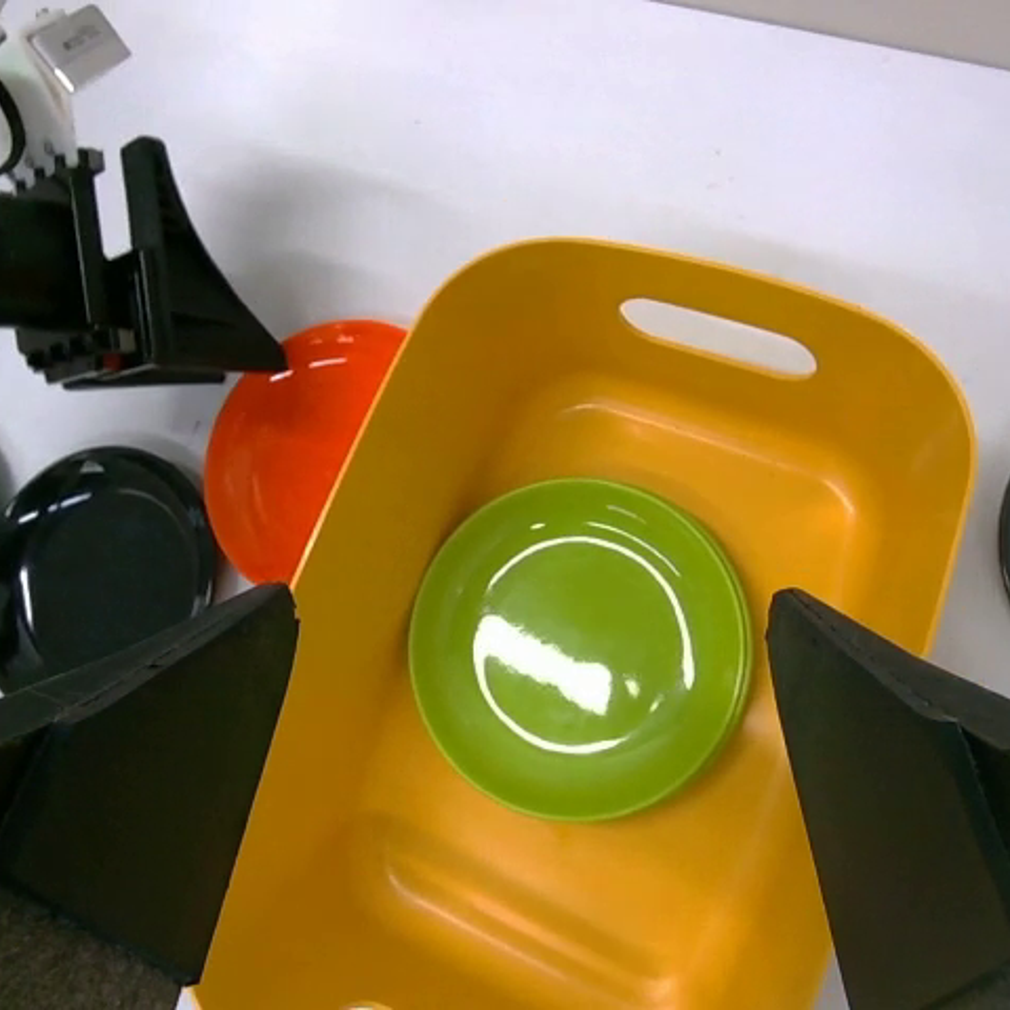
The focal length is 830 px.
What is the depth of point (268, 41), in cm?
51.5
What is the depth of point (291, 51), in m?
0.509
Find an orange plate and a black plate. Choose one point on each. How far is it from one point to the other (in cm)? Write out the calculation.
Orange plate: at (285, 430), depth ≈ 44.5 cm
Black plate: at (104, 552), depth ≈ 45.0 cm
Offset in the image plane ≈ 12.2 cm
Depth offset = 45.0 − 44.5 = 0.5 cm
Straight-line distance = √(offset in the image plane² + depth offset²) = √(12.2² + 0.5²) = 12.2 cm
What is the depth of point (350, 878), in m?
0.373
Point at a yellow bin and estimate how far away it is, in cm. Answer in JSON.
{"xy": [388, 889], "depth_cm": 37.9}
